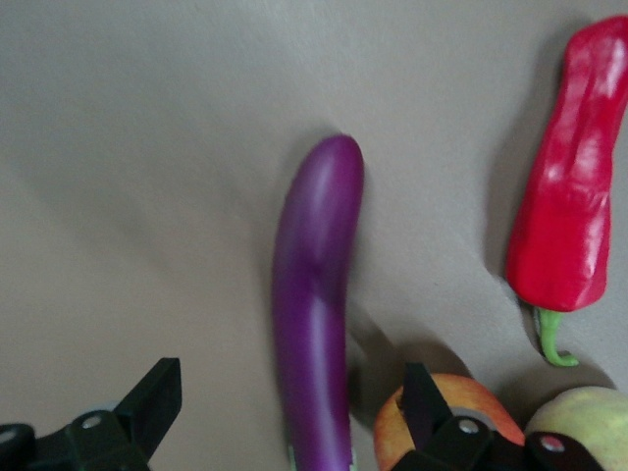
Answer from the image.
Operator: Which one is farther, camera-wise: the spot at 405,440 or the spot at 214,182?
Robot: spot at 214,182
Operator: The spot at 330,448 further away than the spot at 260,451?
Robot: nope
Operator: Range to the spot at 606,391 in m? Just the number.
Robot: 0.206
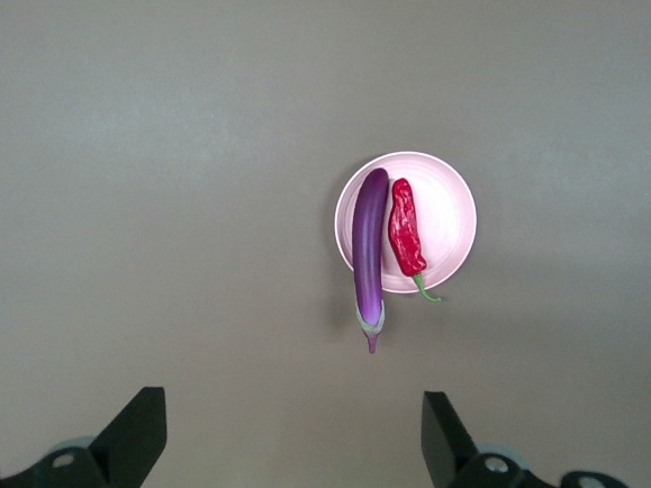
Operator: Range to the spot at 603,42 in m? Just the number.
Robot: 0.610
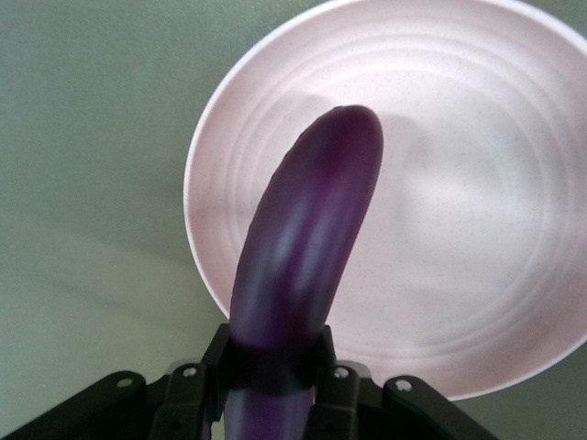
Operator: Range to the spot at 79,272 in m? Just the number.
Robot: 0.259
